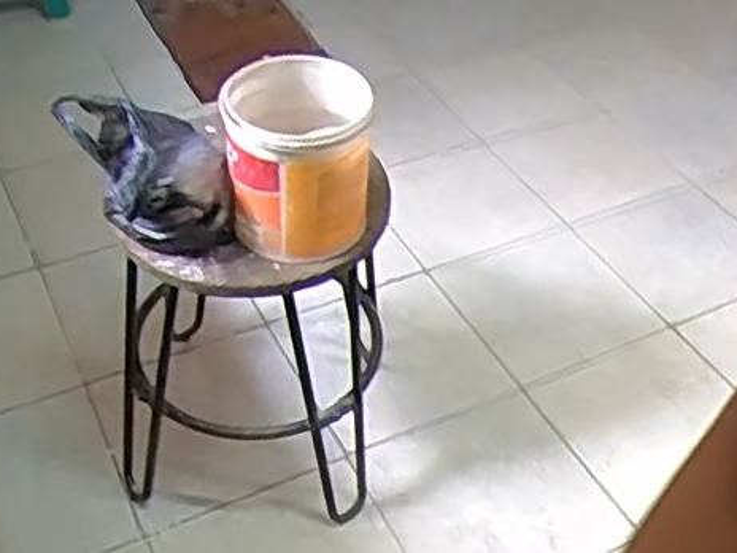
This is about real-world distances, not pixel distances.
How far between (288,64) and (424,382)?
646 millimetres

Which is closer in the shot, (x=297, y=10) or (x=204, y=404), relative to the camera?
(x=204, y=404)

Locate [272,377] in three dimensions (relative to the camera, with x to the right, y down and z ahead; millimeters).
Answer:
(-153, 160, 1560)

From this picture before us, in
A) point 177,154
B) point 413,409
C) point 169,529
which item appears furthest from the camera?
point 413,409

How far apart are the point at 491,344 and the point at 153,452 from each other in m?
0.58

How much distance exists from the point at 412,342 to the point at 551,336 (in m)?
0.23

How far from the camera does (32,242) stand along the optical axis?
181.2 centimetres

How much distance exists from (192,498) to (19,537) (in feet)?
0.78

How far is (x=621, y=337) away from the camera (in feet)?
5.23

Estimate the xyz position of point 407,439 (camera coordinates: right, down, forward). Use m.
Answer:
(0.058, 0.241, 1.452)

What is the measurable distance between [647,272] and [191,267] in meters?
0.77

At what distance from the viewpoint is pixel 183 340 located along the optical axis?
1.57 meters

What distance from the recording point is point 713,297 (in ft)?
4.91

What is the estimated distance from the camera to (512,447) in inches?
56.05

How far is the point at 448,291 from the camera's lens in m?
1.74

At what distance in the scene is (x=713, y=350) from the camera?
141.8cm

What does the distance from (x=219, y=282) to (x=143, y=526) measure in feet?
1.55

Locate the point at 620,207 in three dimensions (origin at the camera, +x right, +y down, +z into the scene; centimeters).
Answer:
(47.4, -13.0, 184.4)

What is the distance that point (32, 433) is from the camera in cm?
148.6

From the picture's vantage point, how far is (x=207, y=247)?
3.497 ft

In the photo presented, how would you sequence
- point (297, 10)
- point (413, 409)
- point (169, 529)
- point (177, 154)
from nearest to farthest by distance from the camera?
point (177, 154)
point (169, 529)
point (413, 409)
point (297, 10)

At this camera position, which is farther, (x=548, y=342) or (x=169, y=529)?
(x=548, y=342)

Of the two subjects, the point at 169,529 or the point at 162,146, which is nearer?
the point at 162,146
